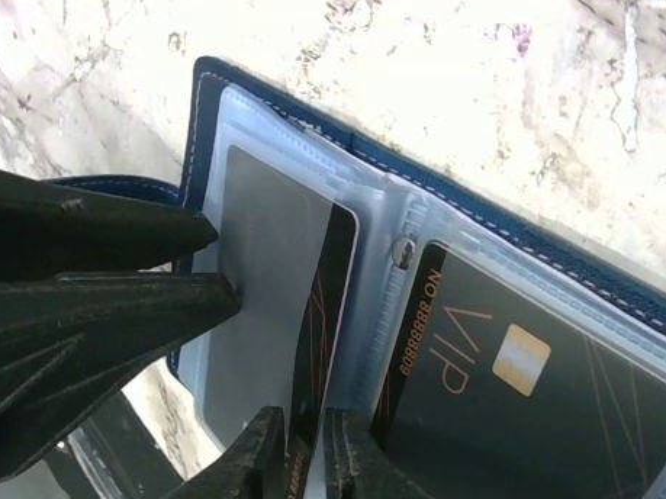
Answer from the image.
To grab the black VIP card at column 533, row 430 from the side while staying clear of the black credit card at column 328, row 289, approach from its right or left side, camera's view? right
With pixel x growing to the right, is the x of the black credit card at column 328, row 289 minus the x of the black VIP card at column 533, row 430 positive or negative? negative
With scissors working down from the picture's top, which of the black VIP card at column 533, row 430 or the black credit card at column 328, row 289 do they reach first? the black credit card
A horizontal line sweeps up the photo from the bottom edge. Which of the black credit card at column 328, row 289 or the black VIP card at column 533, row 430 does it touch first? the black VIP card
